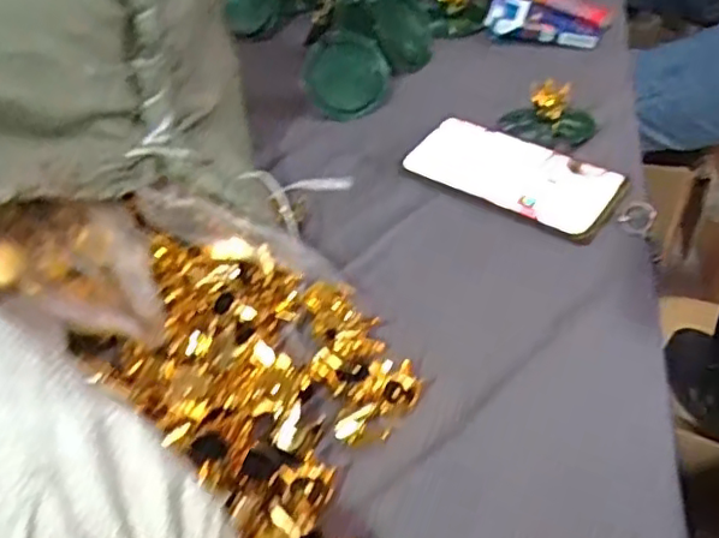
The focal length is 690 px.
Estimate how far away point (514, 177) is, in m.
0.52
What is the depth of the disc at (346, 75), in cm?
61.5
